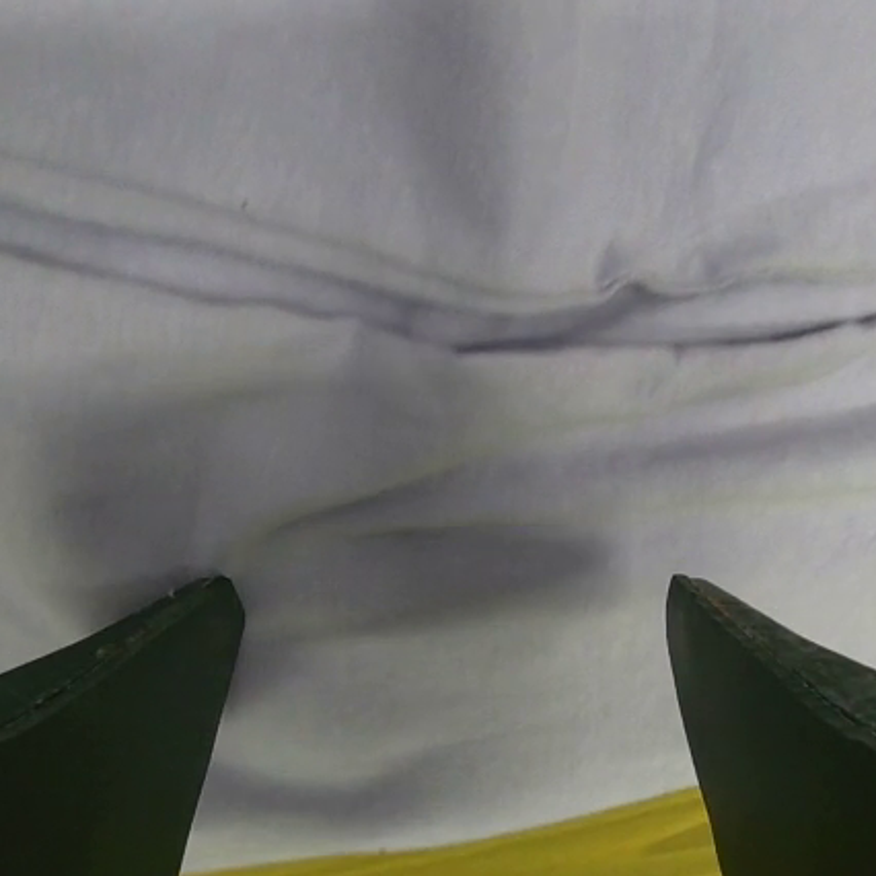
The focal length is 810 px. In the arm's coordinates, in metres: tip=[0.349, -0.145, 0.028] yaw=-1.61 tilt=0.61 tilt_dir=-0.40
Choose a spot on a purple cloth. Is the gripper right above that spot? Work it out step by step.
Purple cloth: at (478, 309)
Going straight down, the gripper lands at: (436, 562)
Offset right in the picture ≈ 0.008 m
Offset up in the picture ≈ 0.050 m
Picture right, in the arm's axes = (cos(yaw), sin(yaw)) = (cos(-1.61), sin(-1.61)) = (-0.039, -0.999)
Picture up, in the arm's axes = (-sin(yaw), cos(yaw)) = (0.999, -0.039)
Move = offset right × picture right + offset up × picture up = 0.008 × (-0.039, -0.999) + 0.050 × (0.999, -0.039) = (0.050, -0.010) m
Target = tip + move = (0.349, -0.145) + (0.050, -0.010) = (0.399, -0.155) m
Length of the move = √(0.050² + (-0.010)²) = 0.051 m
Lined up (within 0.02 m)? 0.051 ≥ 0.02, so no
